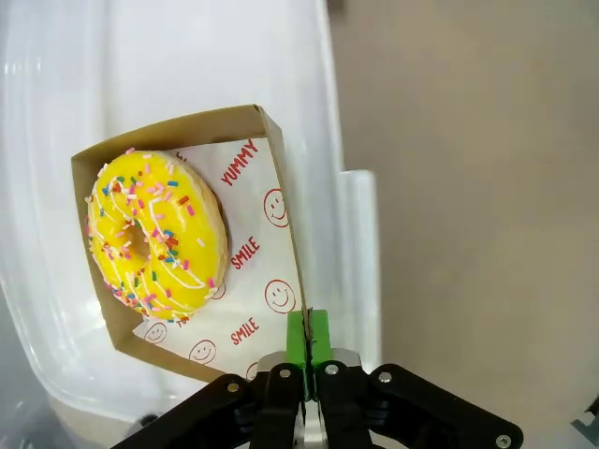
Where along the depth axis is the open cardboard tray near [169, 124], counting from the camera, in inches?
Estimated at 5.9in.
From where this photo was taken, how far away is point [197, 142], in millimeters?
Looks like 173mm.
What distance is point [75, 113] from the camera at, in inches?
I'd say 7.6in.
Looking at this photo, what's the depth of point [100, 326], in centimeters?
Depth: 22.5cm.
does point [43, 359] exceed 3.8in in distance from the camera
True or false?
true
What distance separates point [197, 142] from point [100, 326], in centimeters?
Around 16.6cm, point to point.
